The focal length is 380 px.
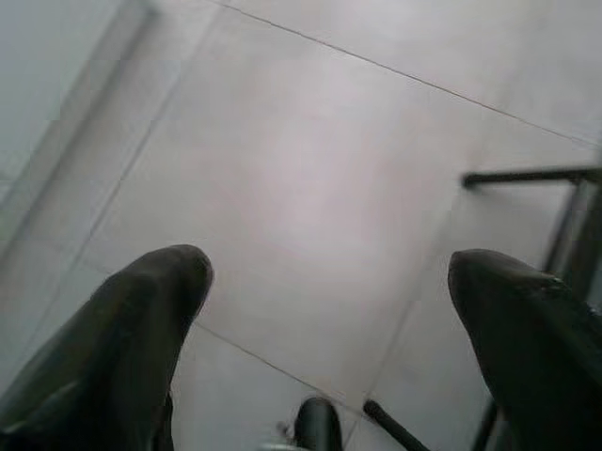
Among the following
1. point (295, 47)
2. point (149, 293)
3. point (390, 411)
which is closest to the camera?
point (149, 293)

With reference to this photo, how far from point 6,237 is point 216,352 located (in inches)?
17.54

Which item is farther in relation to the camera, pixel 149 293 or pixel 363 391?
pixel 363 391

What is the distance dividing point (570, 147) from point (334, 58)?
42.9cm

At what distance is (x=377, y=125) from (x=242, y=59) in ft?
0.93

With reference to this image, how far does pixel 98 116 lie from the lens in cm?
71.1

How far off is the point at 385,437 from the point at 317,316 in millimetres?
207

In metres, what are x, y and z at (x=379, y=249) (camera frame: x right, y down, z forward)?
(0.127, 0.046, 0.619)

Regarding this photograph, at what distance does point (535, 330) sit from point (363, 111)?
0.64m

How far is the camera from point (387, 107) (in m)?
0.66

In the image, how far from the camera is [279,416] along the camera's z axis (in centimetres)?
59.7

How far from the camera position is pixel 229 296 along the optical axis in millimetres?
629

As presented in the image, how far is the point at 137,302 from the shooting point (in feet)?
0.22

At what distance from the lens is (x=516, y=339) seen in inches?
2.86

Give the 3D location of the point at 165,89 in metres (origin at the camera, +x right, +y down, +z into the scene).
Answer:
(-0.255, -0.246, 0.712)

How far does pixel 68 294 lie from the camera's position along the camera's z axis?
661 mm

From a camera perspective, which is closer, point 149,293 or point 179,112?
point 149,293

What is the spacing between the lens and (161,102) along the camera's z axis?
70.7 cm

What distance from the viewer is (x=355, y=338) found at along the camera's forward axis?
1.979ft

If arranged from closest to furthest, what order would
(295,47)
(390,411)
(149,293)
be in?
(149,293) < (390,411) < (295,47)

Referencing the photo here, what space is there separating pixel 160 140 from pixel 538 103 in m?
0.67

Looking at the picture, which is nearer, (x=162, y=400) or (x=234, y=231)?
(x=162, y=400)

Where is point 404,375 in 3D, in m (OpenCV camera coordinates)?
(0.160, 0.239, 0.587)
